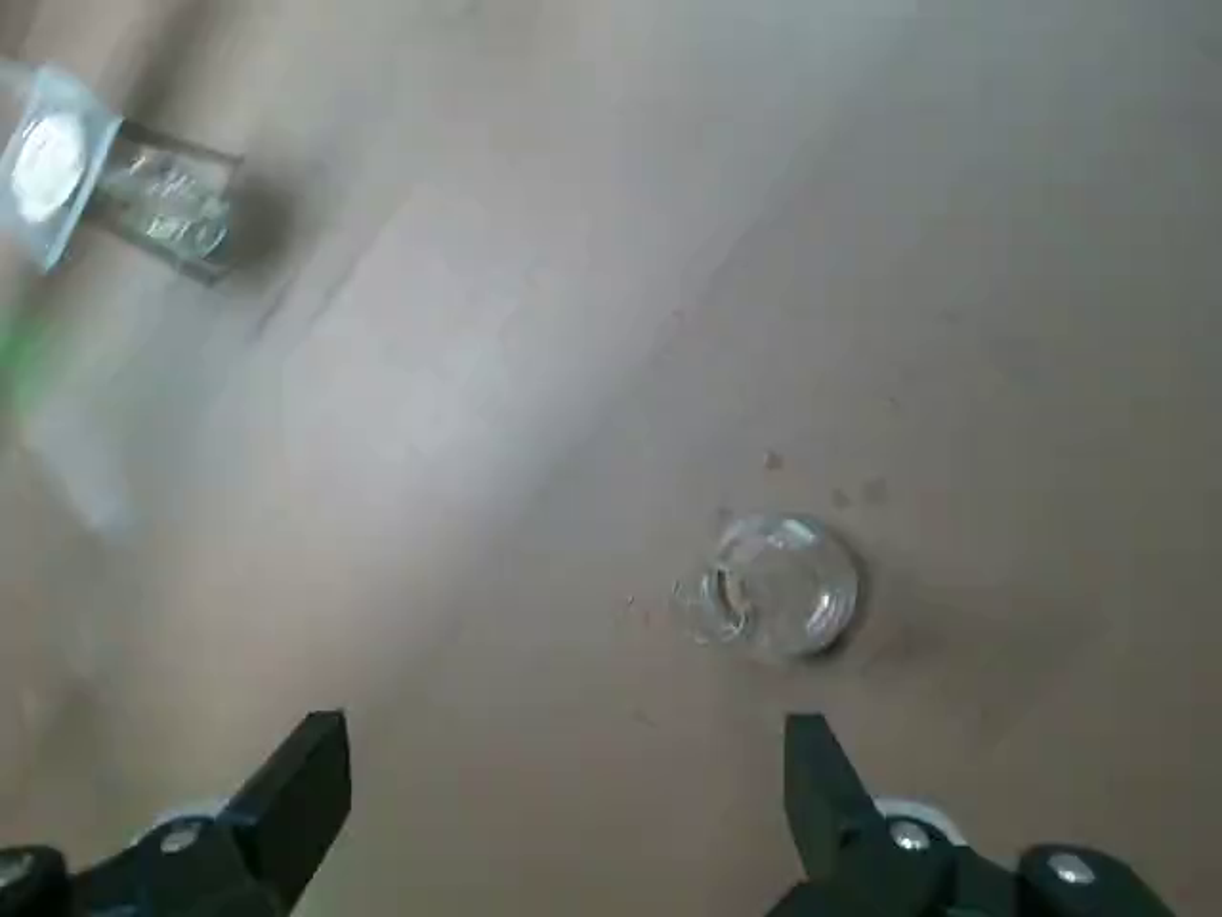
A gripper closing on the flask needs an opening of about 110 mm.
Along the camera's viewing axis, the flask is 446 mm out.
